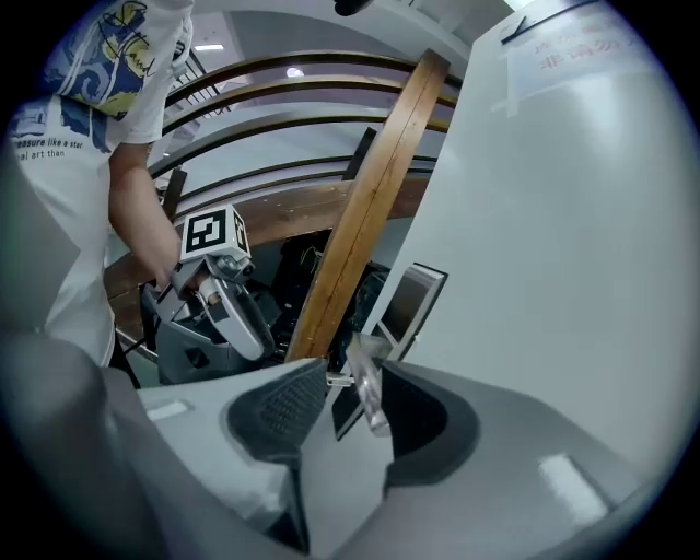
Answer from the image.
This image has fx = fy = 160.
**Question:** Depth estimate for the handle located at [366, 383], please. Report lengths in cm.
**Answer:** 13.6

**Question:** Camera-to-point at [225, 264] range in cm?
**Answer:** 16.9

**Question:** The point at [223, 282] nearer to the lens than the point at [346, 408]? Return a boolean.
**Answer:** true

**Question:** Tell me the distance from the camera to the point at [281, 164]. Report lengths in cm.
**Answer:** 154.8

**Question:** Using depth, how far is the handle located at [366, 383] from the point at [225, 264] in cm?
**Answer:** 20.1

